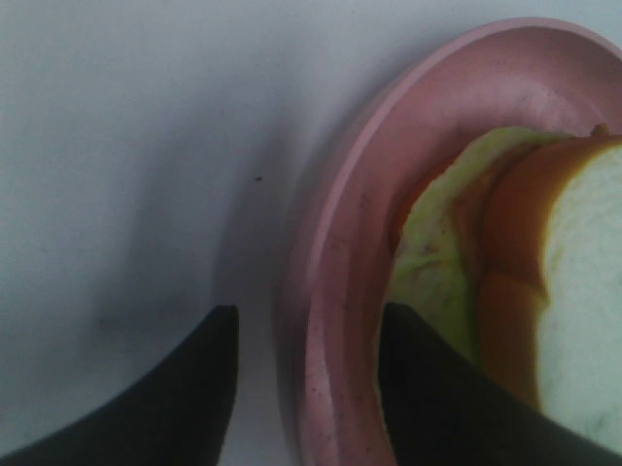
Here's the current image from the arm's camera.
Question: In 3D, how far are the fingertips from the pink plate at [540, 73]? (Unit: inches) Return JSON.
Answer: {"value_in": 5.2}

